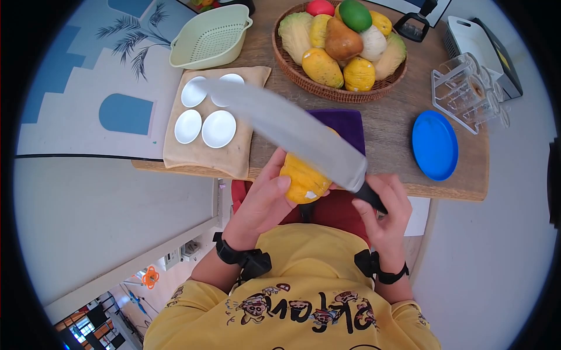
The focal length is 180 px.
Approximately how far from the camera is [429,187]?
1.175ft

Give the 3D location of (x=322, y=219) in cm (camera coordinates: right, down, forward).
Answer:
(9.4, 9.9, 47.8)

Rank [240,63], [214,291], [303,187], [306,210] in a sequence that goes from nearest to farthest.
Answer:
[303,187] < [214,291] < [240,63] < [306,210]

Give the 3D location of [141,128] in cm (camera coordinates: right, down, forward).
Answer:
(-38.2, -14.2, 33.6)

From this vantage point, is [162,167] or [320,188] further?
[162,167]

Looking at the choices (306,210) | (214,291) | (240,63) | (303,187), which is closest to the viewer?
(303,187)

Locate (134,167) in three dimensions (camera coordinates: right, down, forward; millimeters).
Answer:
(-514, -54, 441)

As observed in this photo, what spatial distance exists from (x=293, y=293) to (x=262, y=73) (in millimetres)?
445

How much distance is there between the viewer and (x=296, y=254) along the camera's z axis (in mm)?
315

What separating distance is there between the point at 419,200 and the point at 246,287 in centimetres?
118.1

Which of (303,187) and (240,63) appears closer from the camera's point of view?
(303,187)

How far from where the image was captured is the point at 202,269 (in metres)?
0.28

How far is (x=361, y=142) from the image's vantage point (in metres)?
0.37

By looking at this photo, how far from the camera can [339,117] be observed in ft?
1.17

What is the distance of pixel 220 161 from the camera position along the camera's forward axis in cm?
38.3

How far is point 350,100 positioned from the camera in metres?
0.35

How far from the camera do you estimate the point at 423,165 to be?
13.50 inches

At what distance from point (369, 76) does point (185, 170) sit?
19.09 inches

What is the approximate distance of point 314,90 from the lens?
35.4 cm

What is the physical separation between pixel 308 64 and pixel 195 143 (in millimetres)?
307

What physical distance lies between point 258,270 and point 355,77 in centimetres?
38.8

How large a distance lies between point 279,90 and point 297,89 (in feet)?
0.14
